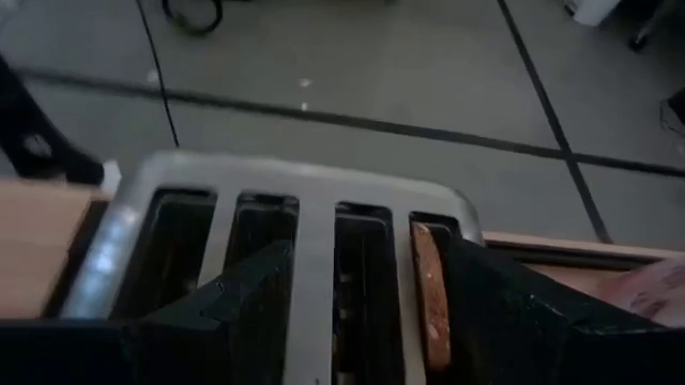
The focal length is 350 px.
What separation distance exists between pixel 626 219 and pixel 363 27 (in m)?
1.853

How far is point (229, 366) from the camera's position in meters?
0.060

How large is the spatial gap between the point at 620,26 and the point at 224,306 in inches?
159.36

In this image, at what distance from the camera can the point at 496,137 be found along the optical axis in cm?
191.8

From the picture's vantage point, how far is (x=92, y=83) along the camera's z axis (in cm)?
154.4

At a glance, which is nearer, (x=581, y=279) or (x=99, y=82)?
(x=581, y=279)

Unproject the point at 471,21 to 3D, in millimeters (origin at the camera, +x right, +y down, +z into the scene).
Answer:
(927, -1271, 2516)

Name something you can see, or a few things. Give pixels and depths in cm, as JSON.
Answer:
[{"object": "toast slice", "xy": [430, 294], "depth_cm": 18.7}]

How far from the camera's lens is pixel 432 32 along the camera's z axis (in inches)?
92.16

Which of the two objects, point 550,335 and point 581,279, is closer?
point 550,335

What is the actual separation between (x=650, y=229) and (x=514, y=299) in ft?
7.516

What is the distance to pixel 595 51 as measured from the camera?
265.5cm

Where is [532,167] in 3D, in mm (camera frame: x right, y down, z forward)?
(1002, -151, 1839)

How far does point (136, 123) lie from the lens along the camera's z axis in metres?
1.479

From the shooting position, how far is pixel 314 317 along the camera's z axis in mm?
173

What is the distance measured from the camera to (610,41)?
2796 mm

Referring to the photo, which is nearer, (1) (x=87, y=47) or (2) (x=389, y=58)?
(1) (x=87, y=47)

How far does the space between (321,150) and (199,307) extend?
1.576 metres
